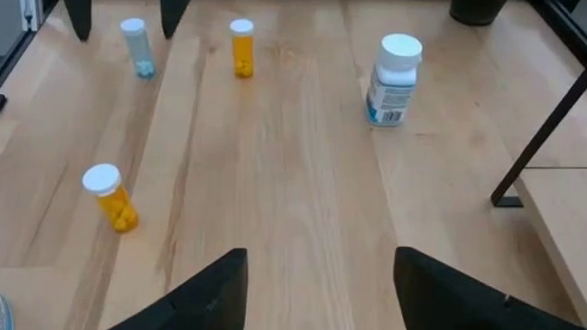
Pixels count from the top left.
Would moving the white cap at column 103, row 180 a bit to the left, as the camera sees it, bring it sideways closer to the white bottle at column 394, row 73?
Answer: no
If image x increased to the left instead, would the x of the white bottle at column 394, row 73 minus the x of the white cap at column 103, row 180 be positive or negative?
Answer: negative
